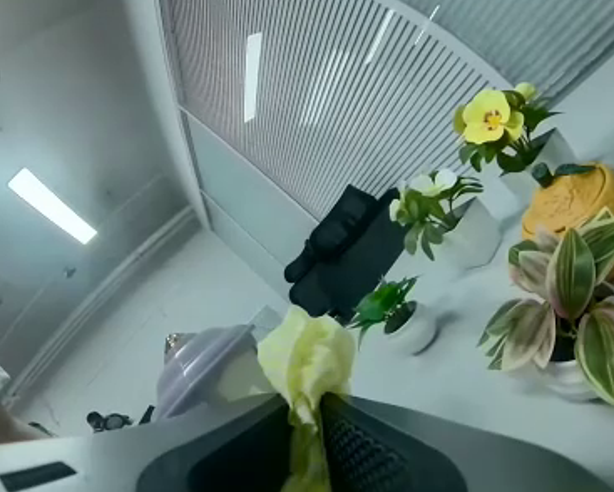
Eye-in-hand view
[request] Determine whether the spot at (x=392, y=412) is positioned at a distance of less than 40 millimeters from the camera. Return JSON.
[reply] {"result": false}
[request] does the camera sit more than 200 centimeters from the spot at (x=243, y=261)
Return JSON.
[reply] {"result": true}
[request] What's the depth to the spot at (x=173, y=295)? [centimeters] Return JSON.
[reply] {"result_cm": 318.2}
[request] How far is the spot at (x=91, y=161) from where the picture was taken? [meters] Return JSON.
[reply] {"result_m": 1.959}
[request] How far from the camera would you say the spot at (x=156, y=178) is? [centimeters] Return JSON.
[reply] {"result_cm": 276.9}
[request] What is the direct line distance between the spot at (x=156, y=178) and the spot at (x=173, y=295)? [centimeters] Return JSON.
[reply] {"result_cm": 156.0}
